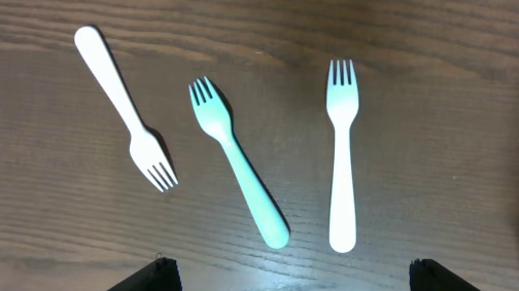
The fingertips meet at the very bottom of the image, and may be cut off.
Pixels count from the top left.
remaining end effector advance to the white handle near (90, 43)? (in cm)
23 cm.

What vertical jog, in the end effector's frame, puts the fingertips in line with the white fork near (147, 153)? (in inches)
Down: 2 in.

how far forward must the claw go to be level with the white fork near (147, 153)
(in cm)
19 cm.

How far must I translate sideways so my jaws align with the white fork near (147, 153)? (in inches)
Left: 5 in.

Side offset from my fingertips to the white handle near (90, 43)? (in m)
Left: 0.18 m.

